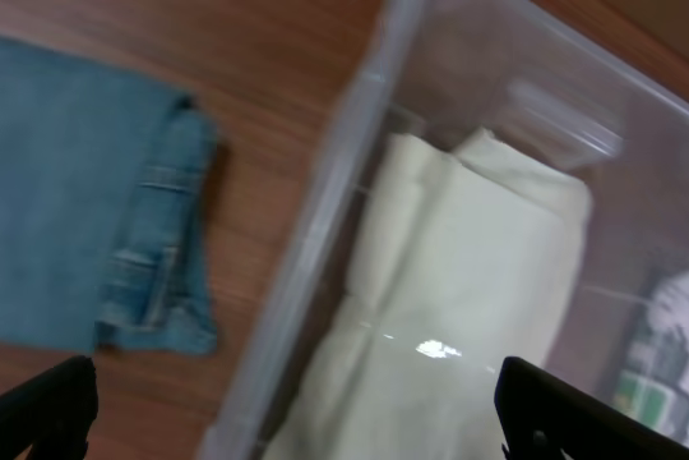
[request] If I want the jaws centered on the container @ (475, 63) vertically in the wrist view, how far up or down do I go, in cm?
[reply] Up 5.4 cm
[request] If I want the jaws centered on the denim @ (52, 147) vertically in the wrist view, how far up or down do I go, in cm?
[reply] Up 1.1 cm
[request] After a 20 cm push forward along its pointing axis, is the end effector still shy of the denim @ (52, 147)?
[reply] No
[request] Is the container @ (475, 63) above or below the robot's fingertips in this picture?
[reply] Above
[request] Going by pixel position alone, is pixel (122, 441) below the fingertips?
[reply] Yes
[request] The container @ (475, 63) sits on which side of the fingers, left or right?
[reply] Right
